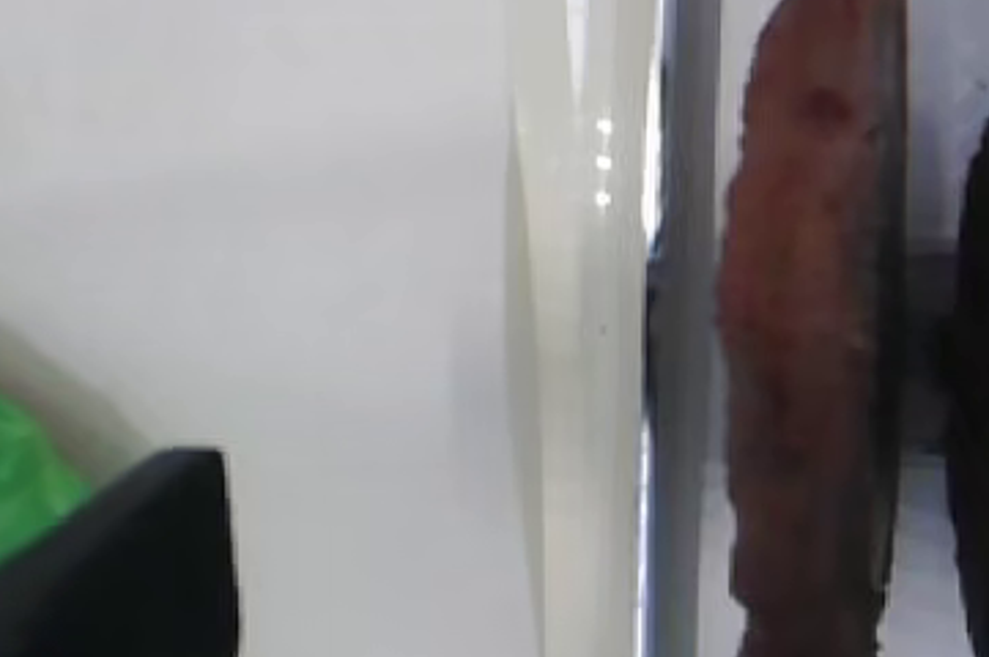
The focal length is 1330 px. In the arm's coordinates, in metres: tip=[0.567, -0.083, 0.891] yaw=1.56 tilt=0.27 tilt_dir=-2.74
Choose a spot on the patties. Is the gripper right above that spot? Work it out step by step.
Patties: pixel (817, 414)
Spot straight below the gripper: (677, 327)
Offset right in the picture ≈ 0.019 m
Offset up in the picture ≈ 0.008 m (as if seen from straight overhead; perspective puts the point's pixel below the landing spot)
Picture right, in the arm's axes = (cos(yaw), sin(yaw)) = (cos(1.56), sin(1.56)) = (0.011, 1.000)
Picture up, in the arm's axes = (-sin(yaw), cos(yaw)) = (-1.000, 0.011)
Move = offset right · picture right + offset up · picture up = 0.019 · (0.011, 1.000) + 0.008 · (-1.000, 0.011) = (-0.008, 0.019) m
Target = tip + move = (0.567, -0.083) + (-0.008, 0.019) = (0.559, -0.064) m
Distance to move = √((-0.008)² + 0.019²) = 0.021 m
Lined up (within 0.02 m)? 0.021 ≥ 0.02, so no
